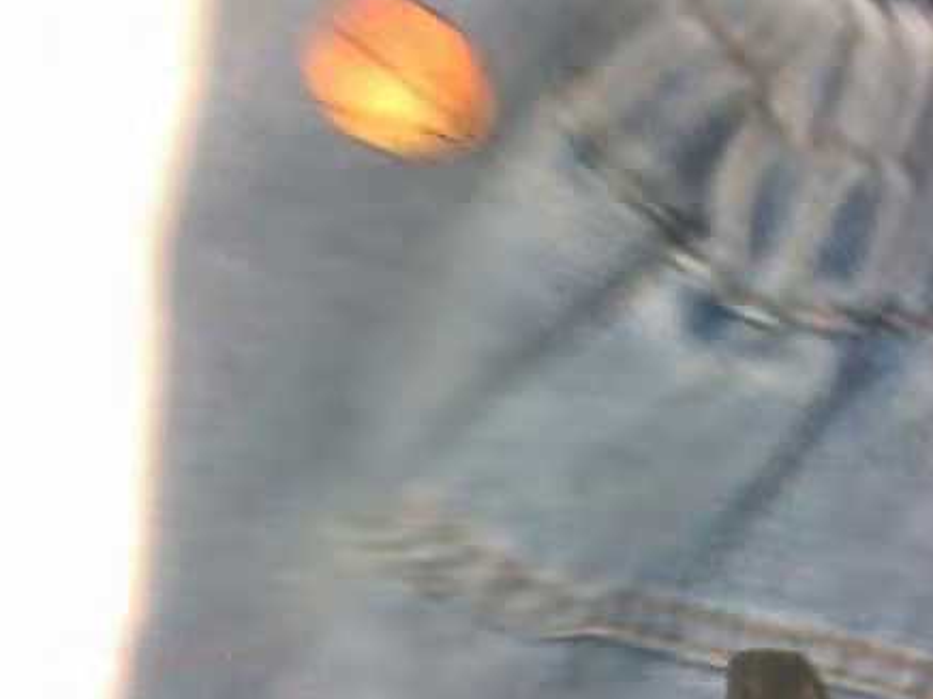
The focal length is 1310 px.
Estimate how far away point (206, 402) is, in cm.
26.4
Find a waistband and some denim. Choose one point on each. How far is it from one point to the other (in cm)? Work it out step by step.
Waistband: pixel (861, 159), depth ~ 24.9 cm
Denim: pixel (803, 330), depth ~ 25.6 cm
Offset in the image plane ~ 3.3 cm
Depth offset = 25.6 - 24.9 = 0.7 cm
Straight-line distance = sqrt(offset in the image plane**2 + depth offset**2) = sqrt(3.3**2 + 0.7**2) = 3.4 cm
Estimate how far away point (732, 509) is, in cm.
26.2
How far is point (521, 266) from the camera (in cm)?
25.6
